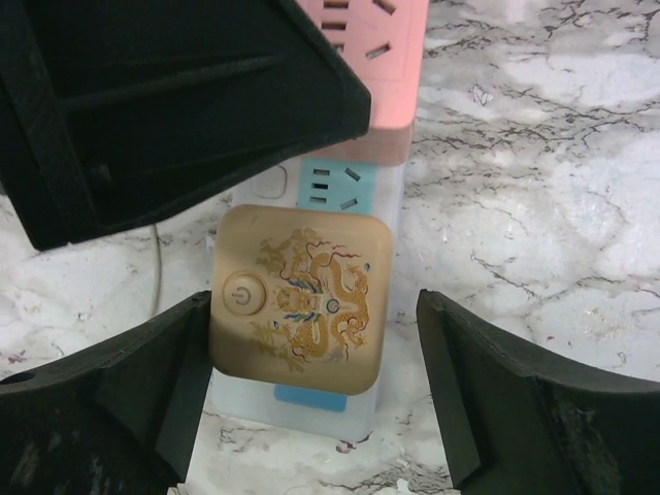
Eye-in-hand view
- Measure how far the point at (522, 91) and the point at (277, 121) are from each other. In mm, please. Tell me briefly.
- Looks like 150mm.
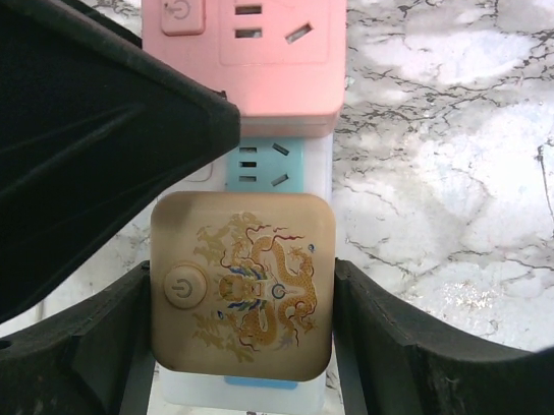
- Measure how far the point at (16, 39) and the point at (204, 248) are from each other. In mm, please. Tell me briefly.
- Looks like 70mm.
